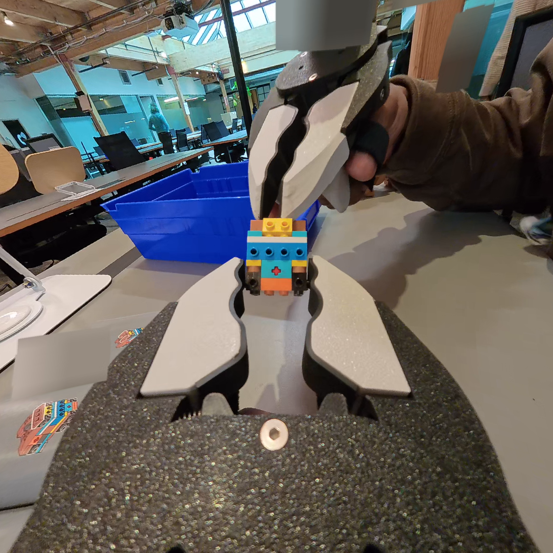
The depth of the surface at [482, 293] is 22 centimetres.
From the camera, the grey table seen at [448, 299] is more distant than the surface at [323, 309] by 14 centimetres.
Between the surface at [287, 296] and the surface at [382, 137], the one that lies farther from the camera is the surface at [287, 296].
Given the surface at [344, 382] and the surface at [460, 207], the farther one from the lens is the surface at [460, 207].
